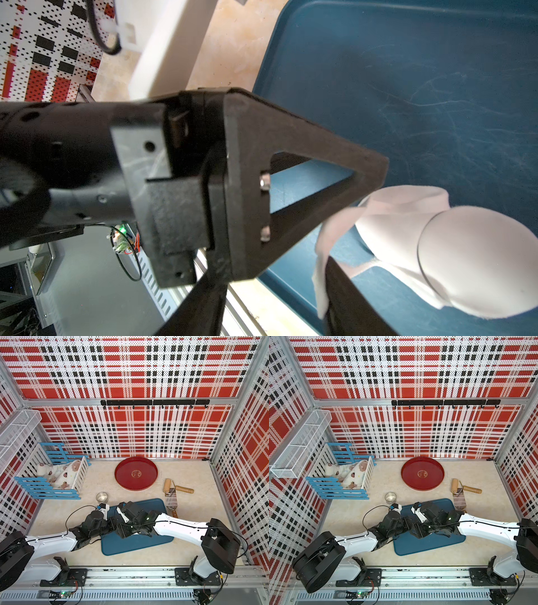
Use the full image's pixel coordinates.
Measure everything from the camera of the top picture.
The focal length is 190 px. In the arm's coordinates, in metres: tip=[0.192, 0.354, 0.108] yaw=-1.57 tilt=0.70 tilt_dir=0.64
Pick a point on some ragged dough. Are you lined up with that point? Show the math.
Ragged dough: pixel (408, 200)
Spot straight below the gripper: (314, 230)
Offset right in the picture ≈ 0.073 m
Offset up in the picture ≈ 0.030 m
Picture right, in the arm's axes = (cos(yaw), sin(yaw)) = (cos(-1.57), sin(-1.57)) = (0.001, -1.000)
Picture up, in the arm's axes = (-sin(yaw), cos(yaw)) = (1.000, 0.001)
Move = offset right × picture right + offset up × picture up = 0.073 × (0.001, -1.000) + 0.030 × (1.000, 0.001) = (0.030, -0.073) m
Target = tip + move = (0.192, 0.354) + (0.030, -0.073) = (0.222, 0.281) m
Distance to move = √(0.030² + (-0.073)²) = 0.079 m
Lined up (within 0.02 m)? 0.079 ≥ 0.02, so no
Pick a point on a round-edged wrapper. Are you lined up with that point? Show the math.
Round-edged wrapper: pixel (479, 262)
Spot straight below the gripper: (314, 230)
Offset right in the picture ≈ 0.111 m
Offset up in the picture ≈ -0.007 m
Picture right, in the arm's axes = (cos(yaw), sin(yaw)) = (cos(-1.57), sin(-1.57)) = (0.001, -1.000)
Picture up, in the arm's axes = (-sin(yaw), cos(yaw)) = (1.000, 0.001)
Move = offset right × picture right + offset up × picture up = 0.111 × (0.001, -1.000) + (-0.007) × (1.000, 0.001) = (-0.007, -0.111) m
Target = tip + move = (0.192, 0.354) + (-0.007, -0.111) = (0.185, 0.243) m
Distance to move = √((-0.007)² + (-0.111)²) = 0.111 m
Lined up (within 0.02 m)? 0.111 ≥ 0.02, so no
